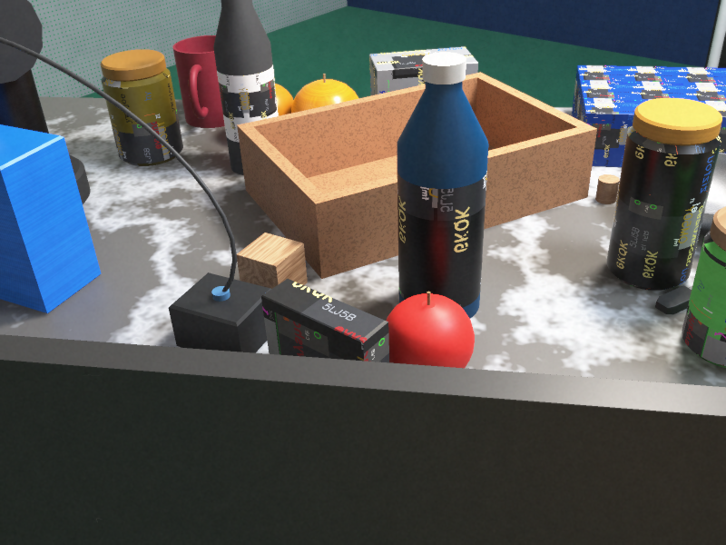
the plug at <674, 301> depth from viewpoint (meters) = 0.610
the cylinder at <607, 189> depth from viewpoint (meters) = 0.758
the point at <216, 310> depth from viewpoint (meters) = 0.569
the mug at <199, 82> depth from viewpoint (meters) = 0.943
